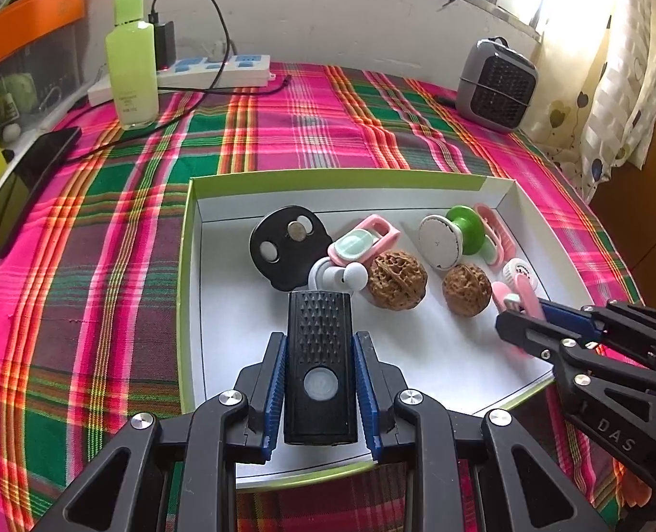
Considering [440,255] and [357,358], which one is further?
[440,255]

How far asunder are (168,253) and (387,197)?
0.141 m

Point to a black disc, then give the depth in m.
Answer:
(279, 247), 0.138 m

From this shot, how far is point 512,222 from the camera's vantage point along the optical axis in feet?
0.696

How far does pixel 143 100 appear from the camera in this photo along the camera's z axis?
20.9 centimetres

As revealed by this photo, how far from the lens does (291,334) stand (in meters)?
0.115

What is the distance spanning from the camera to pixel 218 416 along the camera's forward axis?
69mm

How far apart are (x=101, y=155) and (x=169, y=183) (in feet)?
0.329

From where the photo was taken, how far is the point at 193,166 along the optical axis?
0.650ft

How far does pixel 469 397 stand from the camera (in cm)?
13.2

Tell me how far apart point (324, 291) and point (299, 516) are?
10.1 centimetres

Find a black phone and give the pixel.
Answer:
[27,189]

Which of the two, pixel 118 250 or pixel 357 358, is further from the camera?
pixel 118 250

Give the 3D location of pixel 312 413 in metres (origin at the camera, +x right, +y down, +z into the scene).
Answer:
(-0.005, 0.054, 0.098)

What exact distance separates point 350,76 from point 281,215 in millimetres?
353

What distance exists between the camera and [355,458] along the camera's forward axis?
0.108 metres

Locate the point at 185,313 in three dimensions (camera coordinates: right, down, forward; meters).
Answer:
(-0.056, 0.019, 0.106)

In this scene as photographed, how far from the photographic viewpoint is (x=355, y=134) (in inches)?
9.95

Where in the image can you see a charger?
(165, 43)

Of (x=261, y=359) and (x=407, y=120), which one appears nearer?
(x=261, y=359)

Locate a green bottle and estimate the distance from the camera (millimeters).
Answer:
[132,65], 176 millimeters
